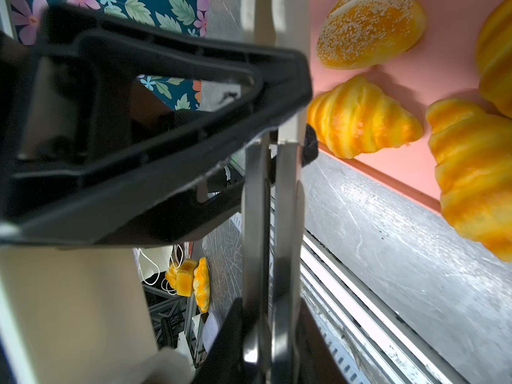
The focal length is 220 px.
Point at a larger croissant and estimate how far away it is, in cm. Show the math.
Pixel: (359, 120)
Edge pixels: (343, 83), (378, 150)
Size in the image = √((378 - 343)² + (150 - 83)²) = 76 px
Real size ≈ 7.6 cm
Depth = focal length · real size / size in the image = 220 · 7.6 / 76 = 22.0 cm
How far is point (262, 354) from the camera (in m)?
0.075
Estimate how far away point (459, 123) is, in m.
0.168
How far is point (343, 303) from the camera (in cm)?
30.5
